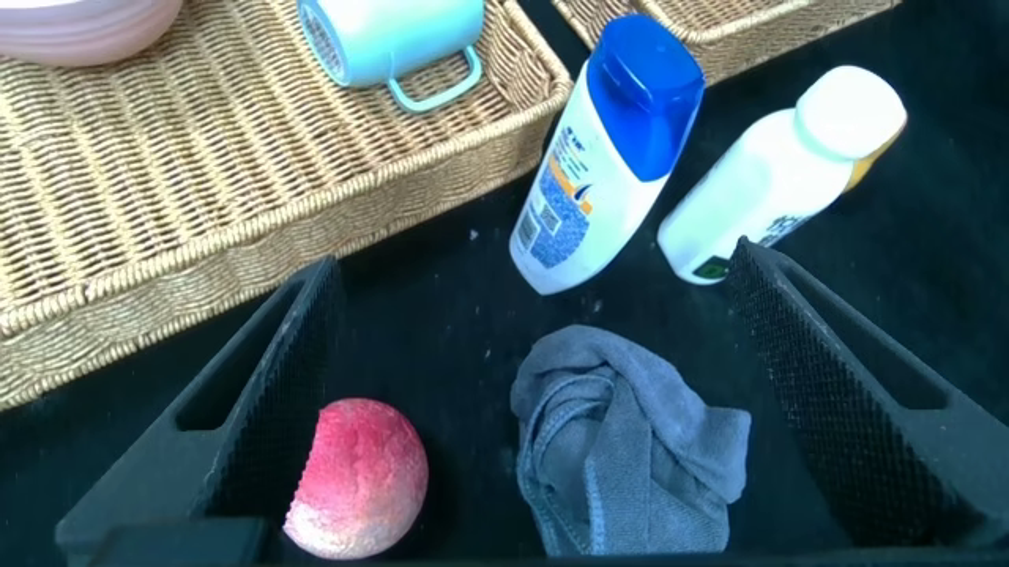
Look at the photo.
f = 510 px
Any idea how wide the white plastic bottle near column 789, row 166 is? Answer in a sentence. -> I'd estimate 5.3 centimeters.
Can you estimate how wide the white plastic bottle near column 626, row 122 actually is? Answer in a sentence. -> I'd estimate 5.4 centimeters.
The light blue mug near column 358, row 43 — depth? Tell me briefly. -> 29.6 centimeters from the camera.
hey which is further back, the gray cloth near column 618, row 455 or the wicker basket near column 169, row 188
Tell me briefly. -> The wicker basket.
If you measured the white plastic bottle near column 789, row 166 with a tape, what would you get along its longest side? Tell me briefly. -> Estimated 14.9 centimeters.
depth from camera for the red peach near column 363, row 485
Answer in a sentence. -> Its depth is about 19.8 centimeters.
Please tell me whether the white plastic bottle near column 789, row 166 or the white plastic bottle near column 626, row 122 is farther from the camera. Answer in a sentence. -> The white plastic bottle near column 789, row 166 is the farther one.
